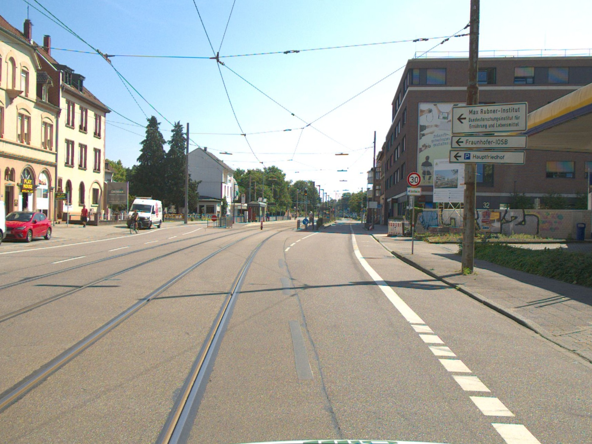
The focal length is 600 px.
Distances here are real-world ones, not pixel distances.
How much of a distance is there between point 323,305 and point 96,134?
5580 cm

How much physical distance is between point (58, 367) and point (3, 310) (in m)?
3.95

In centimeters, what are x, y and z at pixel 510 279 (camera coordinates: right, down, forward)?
(532, 136, 1467)

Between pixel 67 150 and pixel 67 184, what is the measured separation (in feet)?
9.52

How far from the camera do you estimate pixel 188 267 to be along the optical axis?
1697cm

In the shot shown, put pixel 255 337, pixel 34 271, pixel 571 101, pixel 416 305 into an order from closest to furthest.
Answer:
pixel 255 337 → pixel 416 305 → pixel 34 271 → pixel 571 101

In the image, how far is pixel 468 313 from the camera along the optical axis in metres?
10.1

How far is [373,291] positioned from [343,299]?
158 cm

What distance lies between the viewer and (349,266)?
1854 cm

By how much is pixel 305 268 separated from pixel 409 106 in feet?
160

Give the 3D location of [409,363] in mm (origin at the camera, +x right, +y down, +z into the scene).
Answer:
(1223, 1445, 6383)

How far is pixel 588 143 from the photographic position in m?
28.3

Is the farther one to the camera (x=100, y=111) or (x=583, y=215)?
(x=100, y=111)

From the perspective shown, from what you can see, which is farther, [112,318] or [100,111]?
[100,111]

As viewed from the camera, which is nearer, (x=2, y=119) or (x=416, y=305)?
(x=416, y=305)

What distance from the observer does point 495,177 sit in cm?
6144

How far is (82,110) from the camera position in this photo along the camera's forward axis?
188 feet

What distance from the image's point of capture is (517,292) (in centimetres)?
1243

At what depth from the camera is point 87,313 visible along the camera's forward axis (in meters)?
8.95

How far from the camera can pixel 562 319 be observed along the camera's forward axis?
926 centimetres

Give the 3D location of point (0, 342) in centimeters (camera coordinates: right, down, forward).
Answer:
(-341, 133, 704)

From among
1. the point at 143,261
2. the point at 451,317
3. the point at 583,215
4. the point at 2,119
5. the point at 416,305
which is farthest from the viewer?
the point at 2,119

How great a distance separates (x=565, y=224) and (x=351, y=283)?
2699 cm
